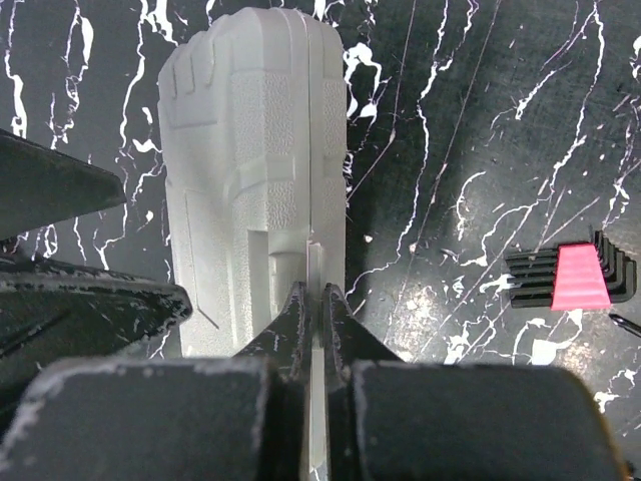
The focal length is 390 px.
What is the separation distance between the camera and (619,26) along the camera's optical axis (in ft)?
0.60

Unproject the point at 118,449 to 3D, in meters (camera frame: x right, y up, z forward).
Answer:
(-0.016, -0.016, 0.030)

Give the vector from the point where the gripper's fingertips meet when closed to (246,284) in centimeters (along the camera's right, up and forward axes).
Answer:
(-2.8, 0.4, 0.2)

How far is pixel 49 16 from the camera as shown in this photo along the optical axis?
0.26 m

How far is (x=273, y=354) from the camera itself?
8.3cm

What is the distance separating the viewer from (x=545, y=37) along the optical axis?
0.19m

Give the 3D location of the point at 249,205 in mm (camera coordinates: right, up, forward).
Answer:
(-27, 14, 143)

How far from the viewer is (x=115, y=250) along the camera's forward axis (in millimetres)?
291

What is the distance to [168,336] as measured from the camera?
29.8 cm

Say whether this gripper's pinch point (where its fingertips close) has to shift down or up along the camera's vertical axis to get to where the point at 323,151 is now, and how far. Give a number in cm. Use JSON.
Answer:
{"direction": "up", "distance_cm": 5.4}

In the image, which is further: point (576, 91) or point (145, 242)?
point (145, 242)

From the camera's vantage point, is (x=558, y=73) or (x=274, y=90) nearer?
(x=274, y=90)

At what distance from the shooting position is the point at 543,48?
0.635ft

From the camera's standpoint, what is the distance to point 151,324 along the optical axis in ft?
0.38

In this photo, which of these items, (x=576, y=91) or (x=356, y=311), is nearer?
(x=576, y=91)

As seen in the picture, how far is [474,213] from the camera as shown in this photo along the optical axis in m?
0.22

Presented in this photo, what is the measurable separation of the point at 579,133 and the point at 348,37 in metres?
0.13

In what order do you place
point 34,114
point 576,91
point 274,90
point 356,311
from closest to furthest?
point 274,90, point 576,91, point 356,311, point 34,114

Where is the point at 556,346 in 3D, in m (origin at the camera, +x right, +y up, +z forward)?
(0.135, -0.059, 0.226)

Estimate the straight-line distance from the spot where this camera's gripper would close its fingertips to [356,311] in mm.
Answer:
109

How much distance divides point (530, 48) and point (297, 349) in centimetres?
19.6

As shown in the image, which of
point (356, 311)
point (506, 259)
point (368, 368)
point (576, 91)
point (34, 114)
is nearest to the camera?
point (368, 368)

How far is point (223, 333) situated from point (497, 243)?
0.15 m

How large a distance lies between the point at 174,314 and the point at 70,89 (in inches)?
9.25

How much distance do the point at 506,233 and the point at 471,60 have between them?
3.73 inches

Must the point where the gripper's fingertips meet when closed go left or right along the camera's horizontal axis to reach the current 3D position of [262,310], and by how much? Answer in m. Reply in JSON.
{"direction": "left", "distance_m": 0.022}

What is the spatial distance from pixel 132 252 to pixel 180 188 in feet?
0.39
